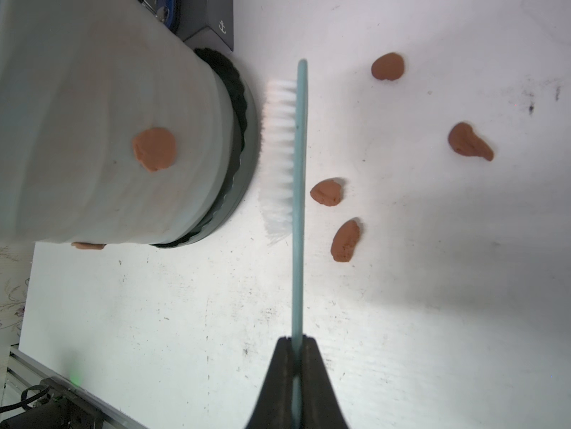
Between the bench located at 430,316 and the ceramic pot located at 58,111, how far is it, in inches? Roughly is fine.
10 in

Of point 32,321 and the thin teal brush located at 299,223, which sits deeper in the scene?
point 32,321

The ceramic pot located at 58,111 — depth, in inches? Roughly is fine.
5 in

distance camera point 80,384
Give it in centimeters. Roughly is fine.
37 cm

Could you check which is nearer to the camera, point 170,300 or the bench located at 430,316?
the bench located at 430,316

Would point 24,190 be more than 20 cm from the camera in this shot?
no

